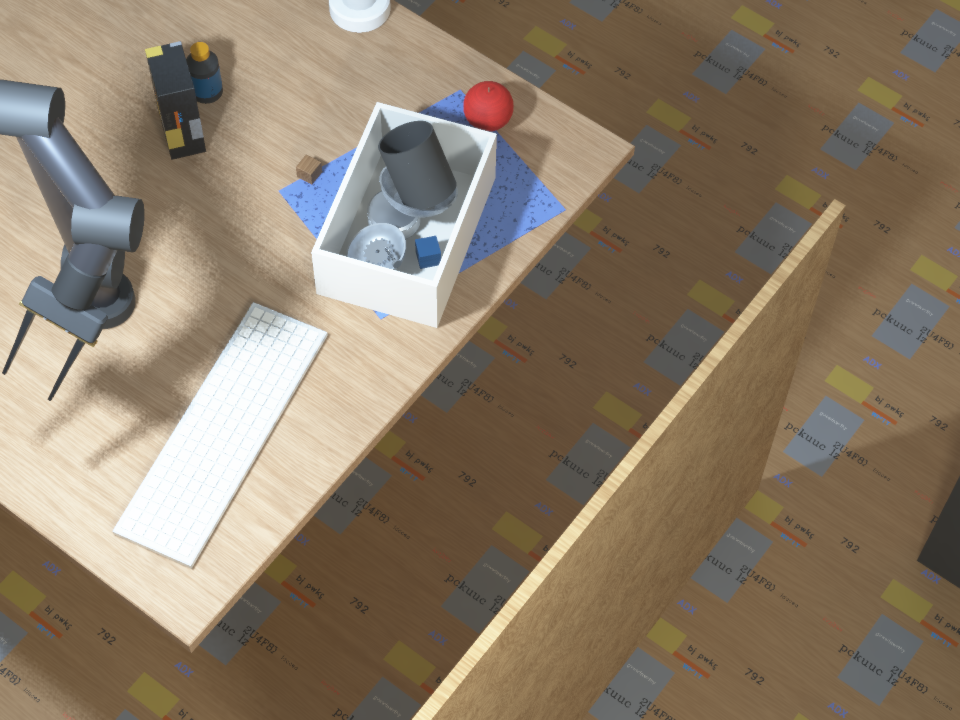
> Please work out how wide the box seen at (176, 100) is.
6 centimetres.
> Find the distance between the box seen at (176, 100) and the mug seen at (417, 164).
41 centimetres.
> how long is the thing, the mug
14 centimetres.
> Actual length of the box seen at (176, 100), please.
19 centimetres.
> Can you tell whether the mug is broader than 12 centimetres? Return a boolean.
False
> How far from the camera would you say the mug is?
295 centimetres.
